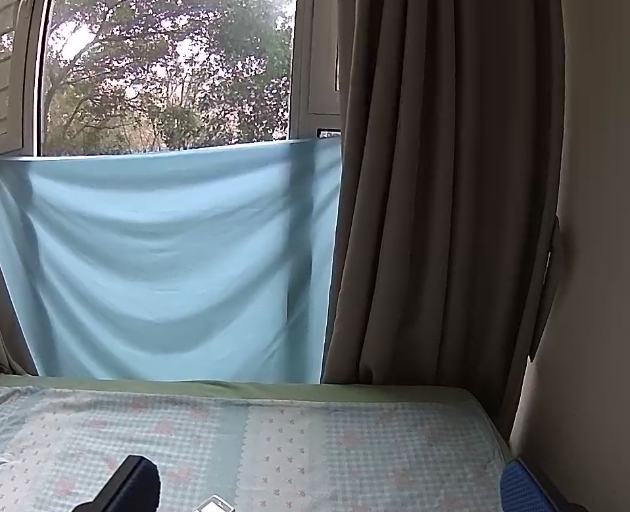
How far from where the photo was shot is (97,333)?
1.198 metres

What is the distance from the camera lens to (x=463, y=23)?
2.686 feet

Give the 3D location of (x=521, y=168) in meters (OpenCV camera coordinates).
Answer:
(0.489, -0.234, 0.880)

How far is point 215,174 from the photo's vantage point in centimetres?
110.4

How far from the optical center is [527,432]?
36.78 inches

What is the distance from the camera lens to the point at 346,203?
952 mm

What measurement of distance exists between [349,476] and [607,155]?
870 mm

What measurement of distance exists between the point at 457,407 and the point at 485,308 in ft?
0.899

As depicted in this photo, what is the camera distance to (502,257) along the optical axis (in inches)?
37.23

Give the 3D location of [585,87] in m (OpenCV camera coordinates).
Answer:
(0.613, -0.440, 0.739)

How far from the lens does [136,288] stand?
46.01 inches

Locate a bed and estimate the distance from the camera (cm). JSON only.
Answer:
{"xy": [327, 448], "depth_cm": 77.0}

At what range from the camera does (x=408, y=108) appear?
860 mm

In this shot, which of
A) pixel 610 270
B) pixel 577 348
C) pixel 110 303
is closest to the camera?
pixel 610 270

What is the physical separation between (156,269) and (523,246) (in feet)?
3.358

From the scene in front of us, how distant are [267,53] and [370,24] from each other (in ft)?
1.168

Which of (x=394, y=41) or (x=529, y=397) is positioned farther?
(x=529, y=397)

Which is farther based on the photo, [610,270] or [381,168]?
[381,168]
